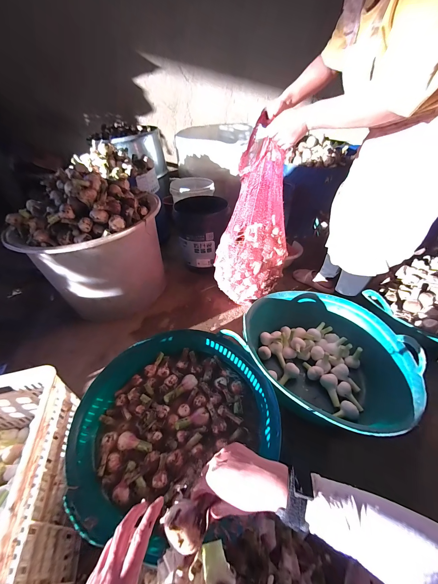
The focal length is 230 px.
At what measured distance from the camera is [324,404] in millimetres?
764

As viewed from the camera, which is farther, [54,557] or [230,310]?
[230,310]

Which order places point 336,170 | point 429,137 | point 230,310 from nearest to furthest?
point 429,137, point 230,310, point 336,170

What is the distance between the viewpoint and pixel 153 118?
2.279 meters

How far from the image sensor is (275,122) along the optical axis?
2.076 feet

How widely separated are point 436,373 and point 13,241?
1.712m

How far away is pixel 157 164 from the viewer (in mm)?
1950

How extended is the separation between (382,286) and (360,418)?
0.582 meters

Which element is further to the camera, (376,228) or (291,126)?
(376,228)

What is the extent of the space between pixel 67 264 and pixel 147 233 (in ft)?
1.076

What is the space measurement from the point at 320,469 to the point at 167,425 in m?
0.453

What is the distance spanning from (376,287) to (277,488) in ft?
3.303

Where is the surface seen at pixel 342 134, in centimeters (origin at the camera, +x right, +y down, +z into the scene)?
(83.8, -107.2, 156.0)

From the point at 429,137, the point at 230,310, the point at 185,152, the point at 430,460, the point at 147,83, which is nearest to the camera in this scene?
the point at 429,137

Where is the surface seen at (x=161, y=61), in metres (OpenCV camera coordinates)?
(-0.514, -2.078, 2.067)

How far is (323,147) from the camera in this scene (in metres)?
1.478

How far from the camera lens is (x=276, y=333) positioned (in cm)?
94.7

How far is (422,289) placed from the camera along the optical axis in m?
0.903

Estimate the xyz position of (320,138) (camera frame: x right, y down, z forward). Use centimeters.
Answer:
(67.5, -101.4, 151.9)

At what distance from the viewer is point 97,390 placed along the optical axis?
0.673 m

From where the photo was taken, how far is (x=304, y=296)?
98.5cm

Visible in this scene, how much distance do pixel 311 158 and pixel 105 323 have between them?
5.079ft

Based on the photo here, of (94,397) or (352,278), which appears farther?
(352,278)
